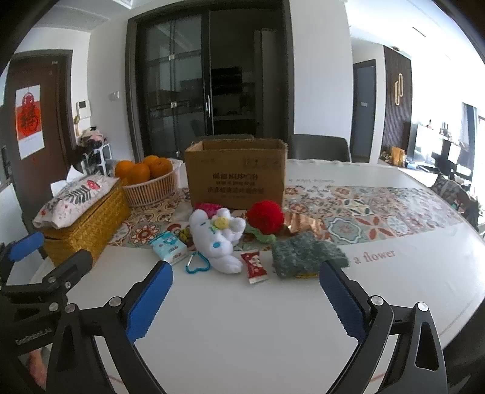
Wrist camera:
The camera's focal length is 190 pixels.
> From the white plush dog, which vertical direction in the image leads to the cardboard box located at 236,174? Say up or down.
up
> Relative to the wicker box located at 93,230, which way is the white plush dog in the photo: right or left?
right
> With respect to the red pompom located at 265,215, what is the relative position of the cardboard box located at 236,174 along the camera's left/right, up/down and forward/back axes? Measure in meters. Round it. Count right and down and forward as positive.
[-0.06, -0.09, 0.07]
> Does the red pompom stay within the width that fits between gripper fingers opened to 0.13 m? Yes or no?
Yes.
